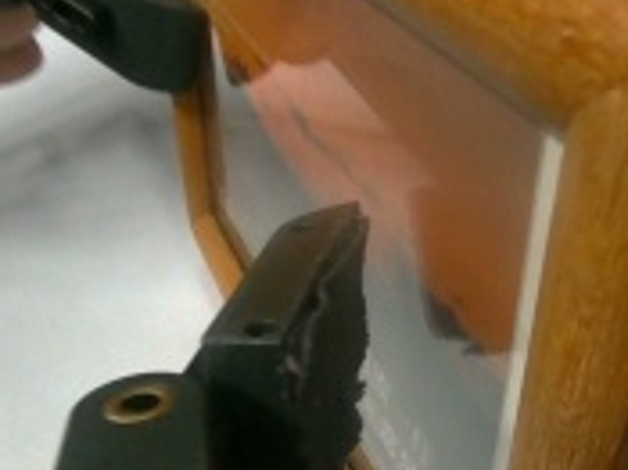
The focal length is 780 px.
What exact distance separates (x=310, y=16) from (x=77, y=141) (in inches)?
9.68

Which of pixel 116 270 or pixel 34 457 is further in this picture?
pixel 116 270

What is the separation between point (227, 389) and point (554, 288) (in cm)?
3.0

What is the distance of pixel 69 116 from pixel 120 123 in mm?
34

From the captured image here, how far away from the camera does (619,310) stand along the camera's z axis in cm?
5.7

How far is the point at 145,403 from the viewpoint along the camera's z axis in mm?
71

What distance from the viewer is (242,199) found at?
0.647 ft

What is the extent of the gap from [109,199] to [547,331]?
24.5 cm

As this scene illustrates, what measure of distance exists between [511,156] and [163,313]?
181 mm

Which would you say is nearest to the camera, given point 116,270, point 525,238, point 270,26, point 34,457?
point 525,238

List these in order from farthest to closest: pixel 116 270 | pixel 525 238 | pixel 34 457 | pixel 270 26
pixel 116 270
pixel 34 457
pixel 270 26
pixel 525 238

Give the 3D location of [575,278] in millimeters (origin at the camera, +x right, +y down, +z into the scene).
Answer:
(21, 3, 59)

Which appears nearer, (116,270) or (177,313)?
(177,313)

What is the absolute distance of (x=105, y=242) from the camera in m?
0.273

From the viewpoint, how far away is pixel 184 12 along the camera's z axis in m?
0.176

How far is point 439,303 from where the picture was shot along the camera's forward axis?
0.092m

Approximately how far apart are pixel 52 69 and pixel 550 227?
36.7cm

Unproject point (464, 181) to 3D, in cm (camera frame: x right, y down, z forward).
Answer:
(1.5, -0.5, 7.8)

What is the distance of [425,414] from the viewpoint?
4.10 inches

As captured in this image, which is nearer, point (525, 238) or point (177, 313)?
point (525, 238)

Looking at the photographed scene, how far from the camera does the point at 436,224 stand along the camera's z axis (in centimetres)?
8.7

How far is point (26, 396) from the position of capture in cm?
23.5

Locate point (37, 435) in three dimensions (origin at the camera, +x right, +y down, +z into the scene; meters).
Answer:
(-0.071, 0.053, 0.222)
